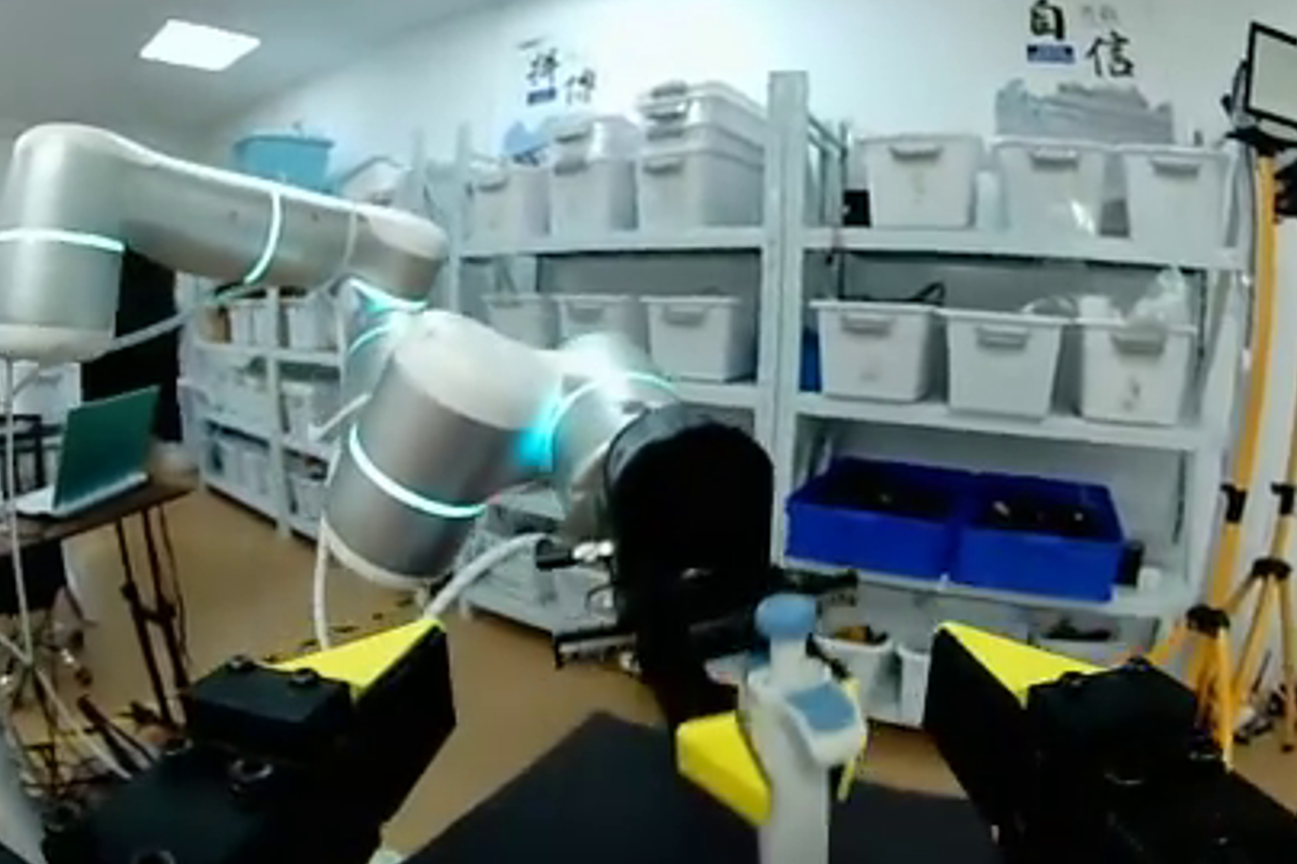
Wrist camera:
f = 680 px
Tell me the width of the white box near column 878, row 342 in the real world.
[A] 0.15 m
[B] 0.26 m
B

